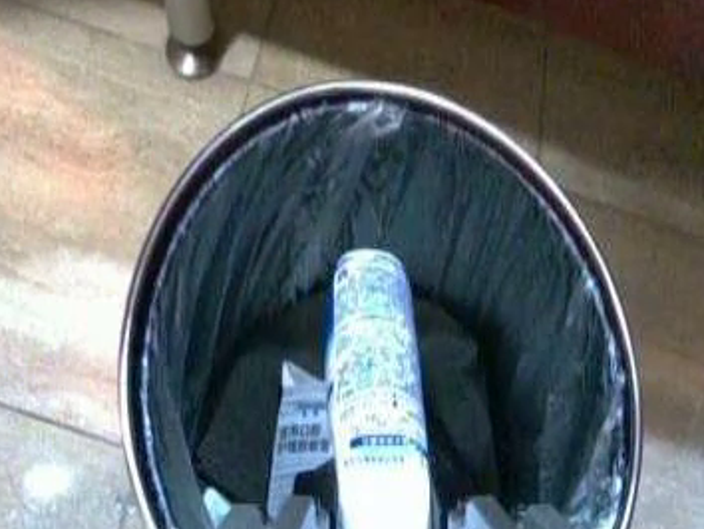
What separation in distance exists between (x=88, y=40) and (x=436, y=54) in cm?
35.6

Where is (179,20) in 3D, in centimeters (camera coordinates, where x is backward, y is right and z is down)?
(-61.1, -16.2, -17.2)

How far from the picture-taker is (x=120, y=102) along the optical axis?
625 millimetres

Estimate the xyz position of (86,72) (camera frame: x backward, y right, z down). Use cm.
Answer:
(-63.2, -26.0, -14.0)

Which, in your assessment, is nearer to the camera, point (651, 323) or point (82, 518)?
point (82, 518)

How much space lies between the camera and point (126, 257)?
0.57 metres

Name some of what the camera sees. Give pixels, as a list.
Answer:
- bin [581,333]
- white tube [376,392]

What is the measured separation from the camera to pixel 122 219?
0.58 m

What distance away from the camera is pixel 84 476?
1.657ft

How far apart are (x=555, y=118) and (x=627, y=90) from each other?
0.10 meters

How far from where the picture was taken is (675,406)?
23.19 inches

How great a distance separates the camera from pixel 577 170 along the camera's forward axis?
0.67 m

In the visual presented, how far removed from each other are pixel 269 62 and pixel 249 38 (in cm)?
3.0

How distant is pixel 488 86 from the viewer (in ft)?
2.26

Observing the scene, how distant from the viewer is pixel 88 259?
0.57m

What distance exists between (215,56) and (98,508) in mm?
343
